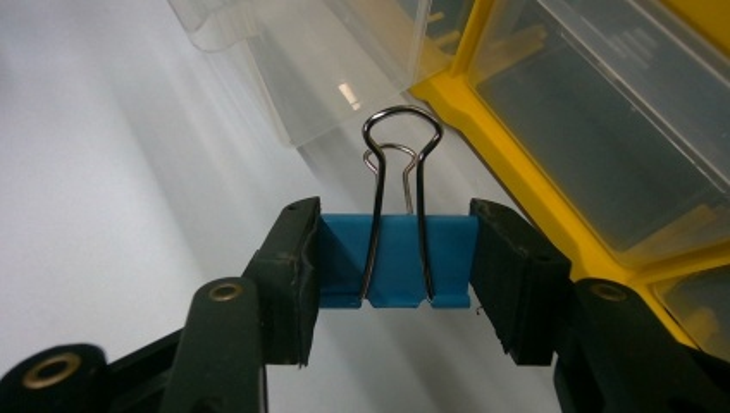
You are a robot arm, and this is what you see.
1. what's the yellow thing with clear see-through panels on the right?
a storage organizer with clear drawers
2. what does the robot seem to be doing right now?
picking up or moving a small office item
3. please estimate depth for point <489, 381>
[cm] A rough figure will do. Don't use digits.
sixteen centimetres
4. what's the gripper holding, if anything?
a blue binder clip
